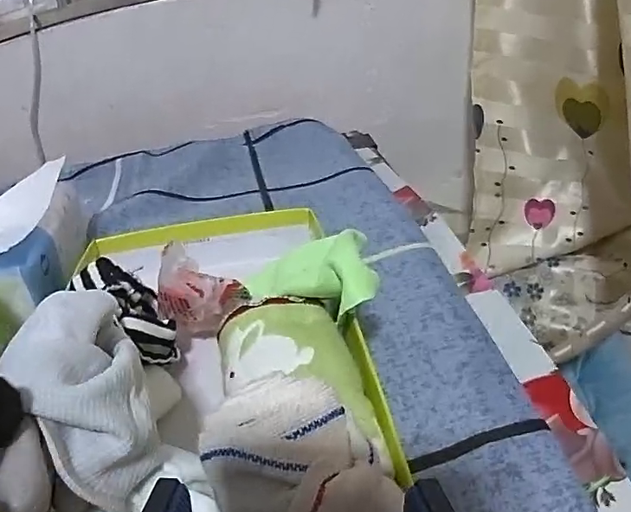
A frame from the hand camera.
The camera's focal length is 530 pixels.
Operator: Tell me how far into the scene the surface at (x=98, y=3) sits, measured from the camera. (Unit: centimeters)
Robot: Around 63.9 cm
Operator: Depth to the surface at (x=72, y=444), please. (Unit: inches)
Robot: Around 5.0 in
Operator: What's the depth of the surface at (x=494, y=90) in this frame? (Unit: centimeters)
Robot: Around 61.6 cm
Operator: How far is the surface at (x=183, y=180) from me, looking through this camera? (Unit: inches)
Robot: Around 19.7 in
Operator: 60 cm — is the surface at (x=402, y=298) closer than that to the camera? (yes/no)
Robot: Yes
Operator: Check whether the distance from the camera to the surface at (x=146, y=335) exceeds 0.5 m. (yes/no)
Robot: No
